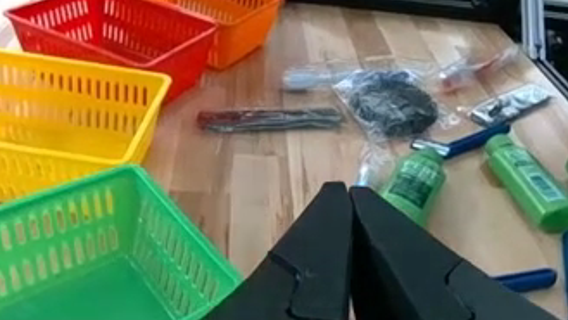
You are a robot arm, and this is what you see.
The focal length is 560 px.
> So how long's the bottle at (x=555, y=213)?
9.3 centimetres
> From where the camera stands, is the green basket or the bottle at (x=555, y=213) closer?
the green basket
